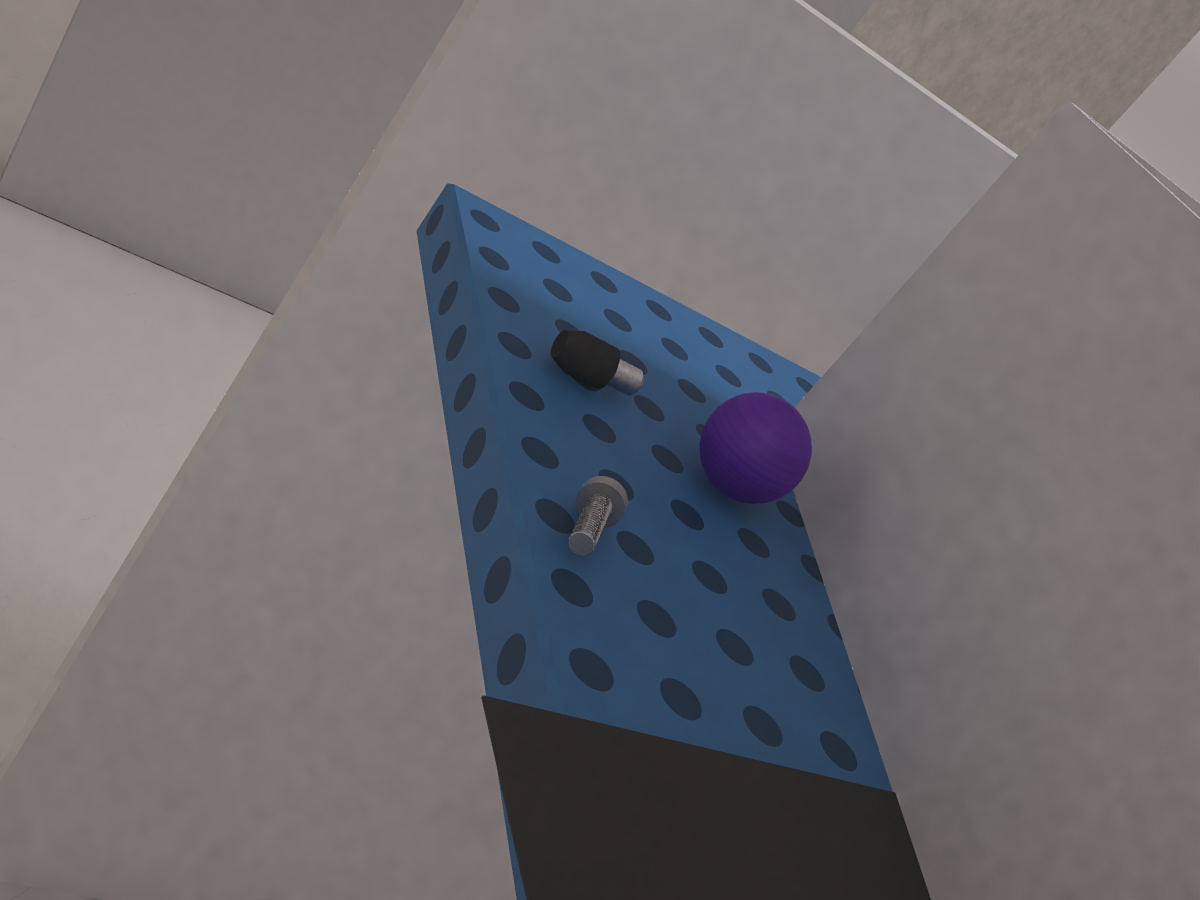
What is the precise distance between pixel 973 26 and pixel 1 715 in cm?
417.4

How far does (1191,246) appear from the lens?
14.53 inches

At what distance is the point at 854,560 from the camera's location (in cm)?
44.1

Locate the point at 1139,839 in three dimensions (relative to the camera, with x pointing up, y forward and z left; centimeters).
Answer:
(-9.1, 29.6, -12.7)

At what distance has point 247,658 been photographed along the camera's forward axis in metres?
0.766

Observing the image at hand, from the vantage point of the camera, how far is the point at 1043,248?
42.9cm

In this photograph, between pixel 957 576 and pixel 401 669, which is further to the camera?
pixel 401 669

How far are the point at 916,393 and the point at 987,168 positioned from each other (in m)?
0.241

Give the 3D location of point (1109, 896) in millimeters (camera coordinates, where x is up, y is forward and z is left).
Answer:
(-105, 296, -120)

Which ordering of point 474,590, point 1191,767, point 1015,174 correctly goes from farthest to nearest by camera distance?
point 1015,174, point 474,590, point 1191,767

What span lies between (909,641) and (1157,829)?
4.41 inches

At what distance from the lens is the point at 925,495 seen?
0.423 m

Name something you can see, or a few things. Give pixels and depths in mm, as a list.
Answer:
- bolt [596,512]: 367 mm

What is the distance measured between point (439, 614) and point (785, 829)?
470mm

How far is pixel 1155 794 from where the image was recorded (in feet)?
0.977

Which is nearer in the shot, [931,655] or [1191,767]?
[1191,767]

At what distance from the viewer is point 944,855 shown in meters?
0.345

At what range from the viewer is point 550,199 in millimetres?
609
